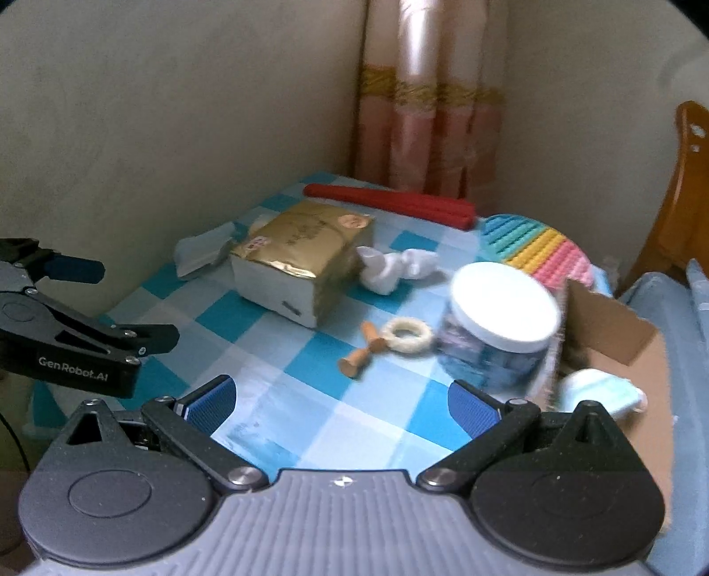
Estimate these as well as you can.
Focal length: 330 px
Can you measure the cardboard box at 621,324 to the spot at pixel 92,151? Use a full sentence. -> The Euclidean distance from the cardboard box at 621,324 to the spot at pixel 92,151 measures 557 millimetres.
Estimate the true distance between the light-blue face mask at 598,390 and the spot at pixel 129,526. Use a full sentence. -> The distance separating the light-blue face mask at 598,390 and the spot at pixel 129,526 is roughly 313 millimetres.
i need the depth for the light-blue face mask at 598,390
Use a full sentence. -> From the look of it, the light-blue face mask at 598,390 is 214 millimetres from the camera.
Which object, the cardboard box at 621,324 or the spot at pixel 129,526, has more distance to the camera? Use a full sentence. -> Of the cardboard box at 621,324 and the spot at pixel 129,526, the more distant from the viewpoint is the cardboard box at 621,324.
